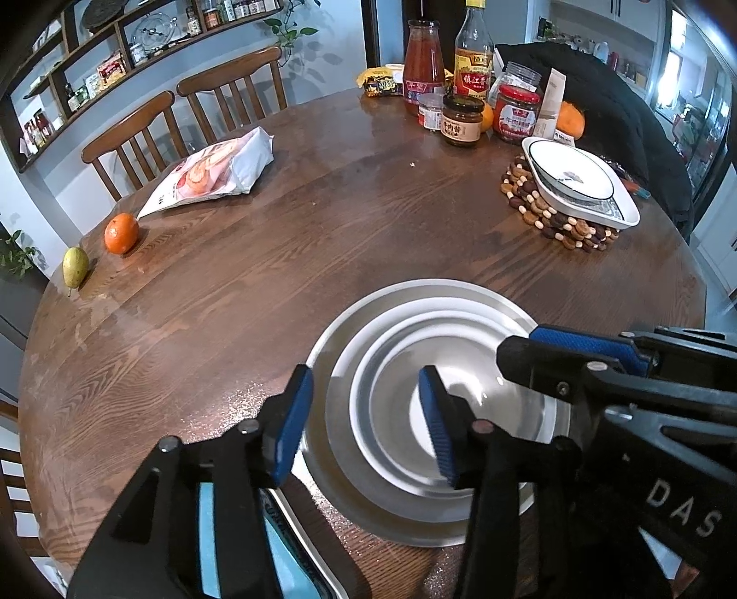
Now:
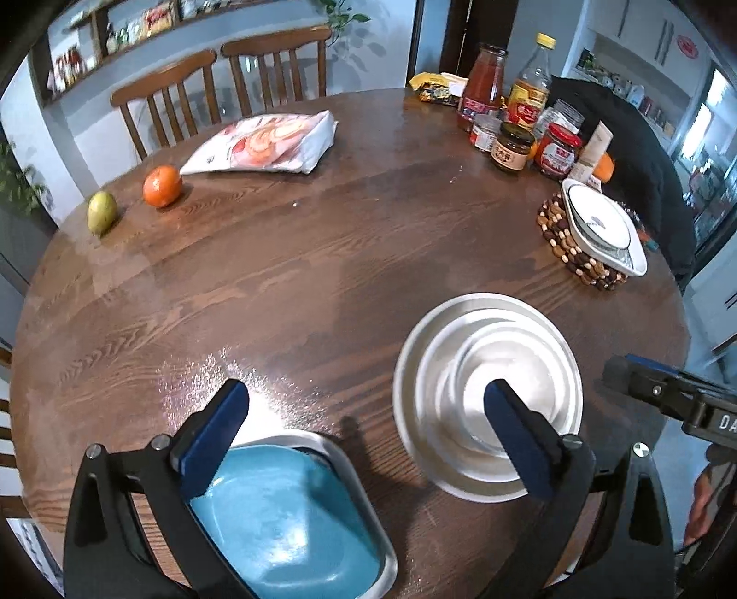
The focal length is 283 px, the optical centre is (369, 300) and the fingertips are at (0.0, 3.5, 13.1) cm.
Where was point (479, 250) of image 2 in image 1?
[433, 234]
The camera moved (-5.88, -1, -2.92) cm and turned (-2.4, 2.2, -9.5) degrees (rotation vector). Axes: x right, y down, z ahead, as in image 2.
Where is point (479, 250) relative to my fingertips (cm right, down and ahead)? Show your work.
Match in image 1: (433, 234)
Lens distortion: too large to triangulate
Depth by eye: about 28.9 cm
Right of the camera: about 11.9 cm
Down from the camera: about -5.4 cm
Offset = (right, down, depth) - fingertips = (11.9, -5.4, 28.9) - (0.0, 3.5, 13.1) = (11.9, -8.9, 15.8) cm
Would closing now pinch that exact spot? no
